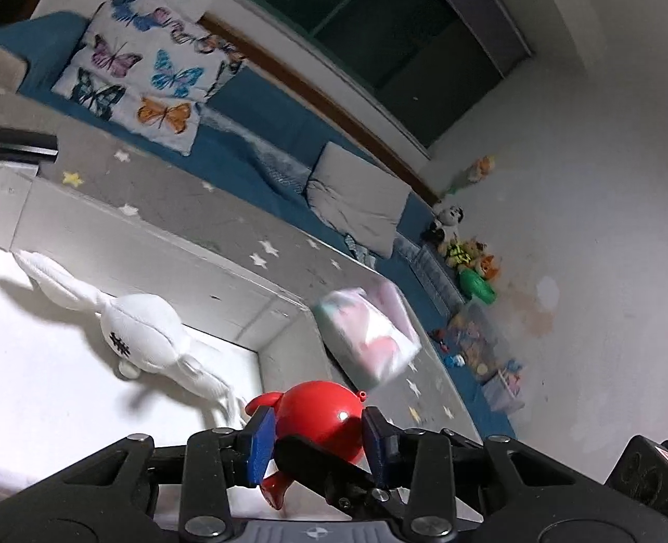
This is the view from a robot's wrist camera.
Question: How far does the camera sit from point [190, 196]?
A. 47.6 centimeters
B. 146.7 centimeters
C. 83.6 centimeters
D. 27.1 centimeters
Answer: A

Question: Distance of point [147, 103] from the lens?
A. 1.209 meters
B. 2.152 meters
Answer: A

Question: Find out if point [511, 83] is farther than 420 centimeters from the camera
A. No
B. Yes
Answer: A

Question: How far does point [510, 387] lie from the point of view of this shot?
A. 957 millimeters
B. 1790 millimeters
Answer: B

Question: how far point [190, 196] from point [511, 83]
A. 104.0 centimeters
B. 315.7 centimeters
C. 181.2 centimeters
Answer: B

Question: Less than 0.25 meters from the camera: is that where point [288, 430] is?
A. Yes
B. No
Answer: A

